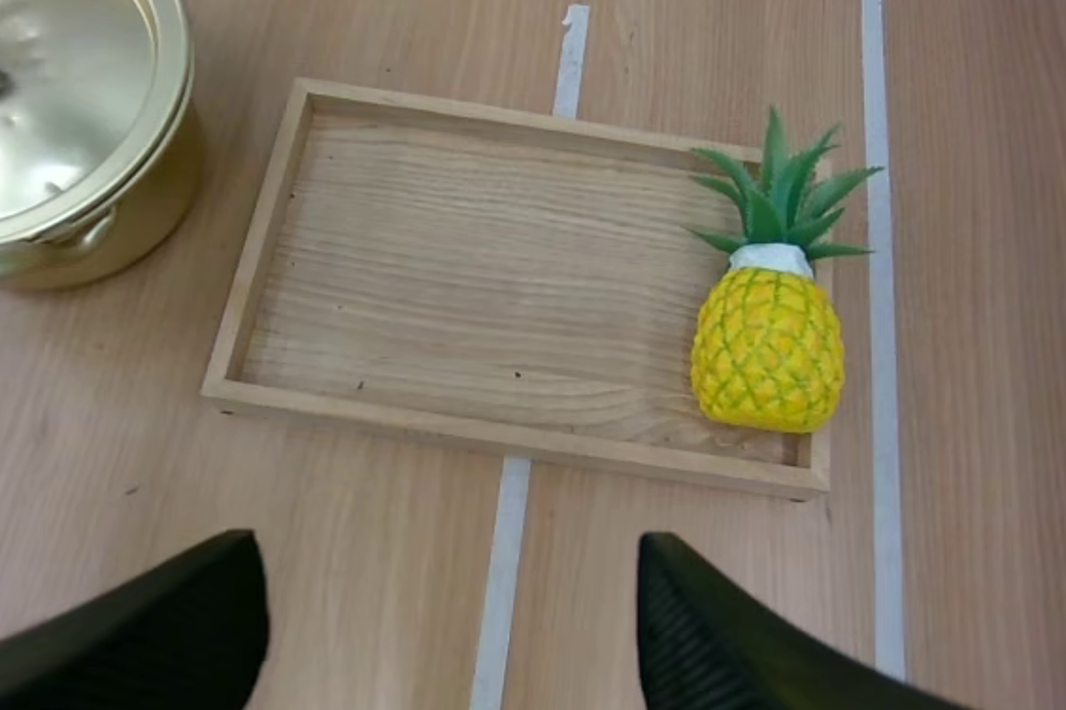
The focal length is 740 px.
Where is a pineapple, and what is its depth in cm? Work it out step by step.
Location: (768, 340)
Edge pixels: (745, 426), (788, 155)
Apparent span = sqrt((788 - 745)**2 + (426 - 155)**2) = 274 px
Real span ~ 11.2 cm
Depth = focal length * real span / apparent span = 740 * 11.2 / 274 = 30.2 cm
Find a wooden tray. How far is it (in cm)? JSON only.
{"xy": [483, 278], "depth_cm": 33.9}
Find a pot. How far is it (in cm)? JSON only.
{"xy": [61, 118], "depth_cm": 28.1}
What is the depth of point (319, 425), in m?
0.322
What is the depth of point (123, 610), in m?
0.086
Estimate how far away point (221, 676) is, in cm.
10.6
